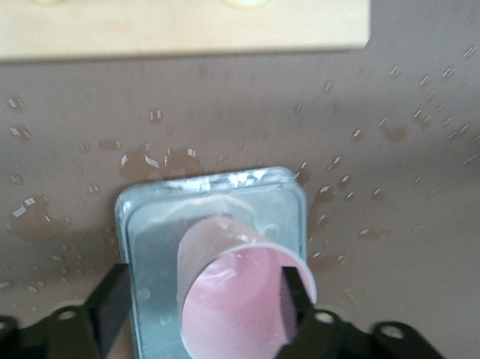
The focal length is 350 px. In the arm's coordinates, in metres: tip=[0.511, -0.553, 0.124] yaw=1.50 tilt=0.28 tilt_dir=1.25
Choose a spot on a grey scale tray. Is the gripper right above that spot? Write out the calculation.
Grey scale tray: at (206, 211)
Where the gripper would land: (195, 267)
Offset right in the image ~ 0.021 m
Offset up in the image ~ 0.012 m
Image right, in the arm's axes = (cos(yaw), sin(yaw)) = (cos(1.50), sin(1.50)) = (0.071, 0.997)
Image up, in the arm's axes = (-sin(yaw), cos(yaw)) = (-0.997, 0.071)
Move = offset right * image right + offset up * image up = 0.021 * (0.071, 0.997) + 0.012 * (-0.997, 0.071) = (-0.010, 0.022) m
Target = tip + move = (0.511, -0.553) + (-0.010, 0.022) = (0.501, -0.531) m
Distance to move = sqrt((-0.010)**2 + 0.022**2) = 0.024 m
Lined up (within 0.02 m)? 0.024 >= 0.02, so no
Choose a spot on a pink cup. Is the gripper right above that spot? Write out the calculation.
Pink cup: at (237, 302)
Where the gripper would land: (195, 267)
Offset right in the image ~ 0.036 m
Offset up in the image ~ -0.049 m
Image right, in the arm's axes = (cos(yaw), sin(yaw)) = (cos(1.50), sin(1.50)) = (0.071, 0.997)
Image up, in the arm's axes = (-sin(yaw), cos(yaw)) = (-0.997, 0.071)
Move = offset right * image right + offset up * image up = 0.036 * (0.071, 0.997) + (-0.049) * (-0.997, 0.071) = (0.051, 0.032) m
Target = tip + move = (0.511, -0.553) + (0.051, 0.032) = (0.562, -0.521) m
Distance to move = sqrt(0.051**2 + 0.032**2) = 0.060 m
Lined up (within 0.02 m)? 0.060 >= 0.02, so no
